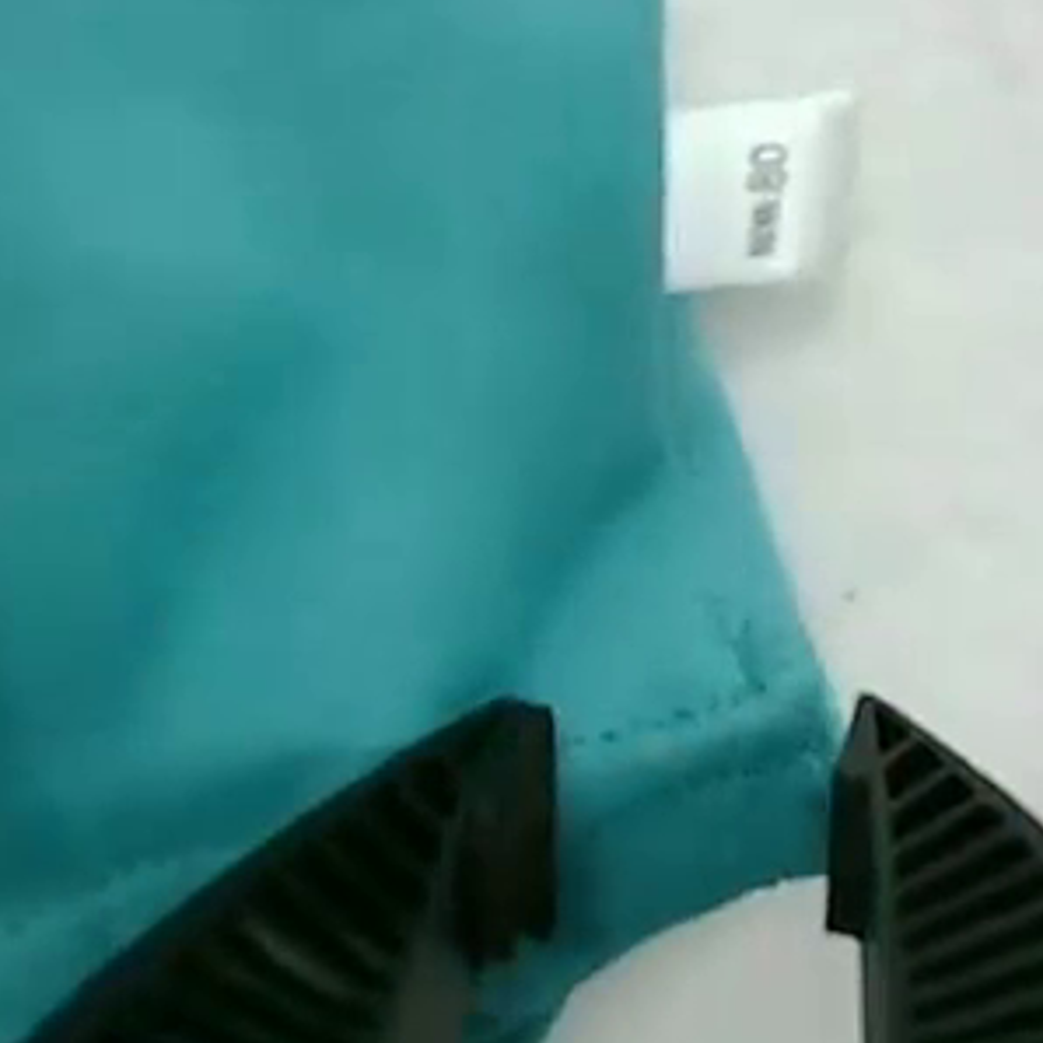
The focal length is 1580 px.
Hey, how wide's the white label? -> ~14 mm
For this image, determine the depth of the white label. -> ~125 mm
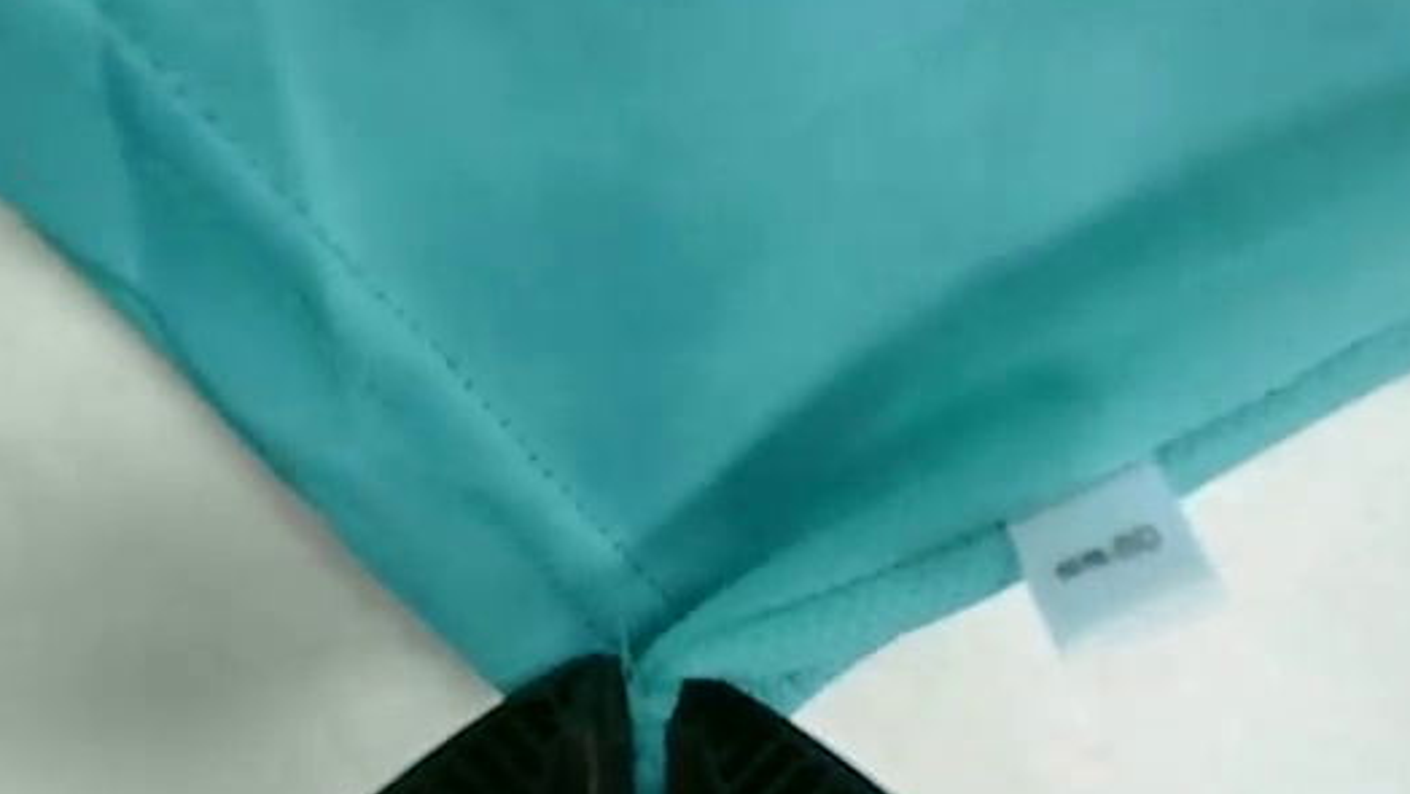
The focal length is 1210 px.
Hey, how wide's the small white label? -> ~19 mm
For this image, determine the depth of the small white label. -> ~135 mm
